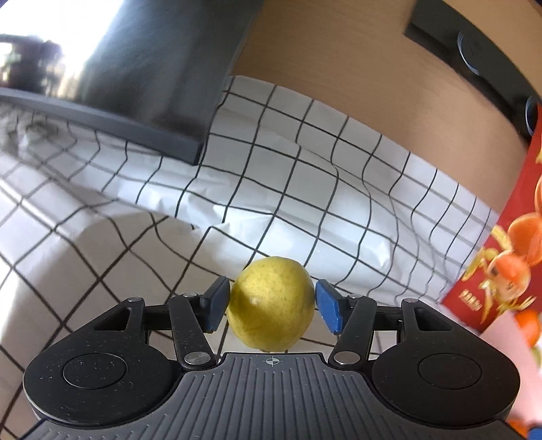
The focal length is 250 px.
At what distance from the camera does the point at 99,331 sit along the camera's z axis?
62 millimetres

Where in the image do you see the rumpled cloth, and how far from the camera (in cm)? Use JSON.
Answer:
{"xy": [305, 169], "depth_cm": 25.3}

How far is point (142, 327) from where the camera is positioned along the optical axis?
71mm

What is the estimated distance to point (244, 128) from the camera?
24.7cm

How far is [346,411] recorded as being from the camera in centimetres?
4.1

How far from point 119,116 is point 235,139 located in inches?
4.84

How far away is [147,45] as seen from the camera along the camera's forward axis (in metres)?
0.136

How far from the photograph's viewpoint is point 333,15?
0.219 m

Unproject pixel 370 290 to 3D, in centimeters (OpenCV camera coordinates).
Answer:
(11.0, 7.4, 26.1)

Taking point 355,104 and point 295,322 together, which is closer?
point 295,322

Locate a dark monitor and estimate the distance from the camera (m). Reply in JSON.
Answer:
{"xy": [136, 68], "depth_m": 0.143}

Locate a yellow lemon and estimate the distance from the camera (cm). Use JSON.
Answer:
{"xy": [271, 305], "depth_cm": 13.5}

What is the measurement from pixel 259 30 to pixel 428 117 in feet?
0.773

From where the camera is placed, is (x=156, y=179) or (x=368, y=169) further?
(x=368, y=169)

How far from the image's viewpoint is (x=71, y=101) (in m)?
0.154

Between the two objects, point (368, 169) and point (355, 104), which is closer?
point (355, 104)

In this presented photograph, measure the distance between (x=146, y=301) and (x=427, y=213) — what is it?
1.144 feet

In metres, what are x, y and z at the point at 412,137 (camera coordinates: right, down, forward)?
(0.180, -0.110, 0.274)

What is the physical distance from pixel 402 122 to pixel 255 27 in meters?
0.214

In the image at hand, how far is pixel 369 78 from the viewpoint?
0.251m
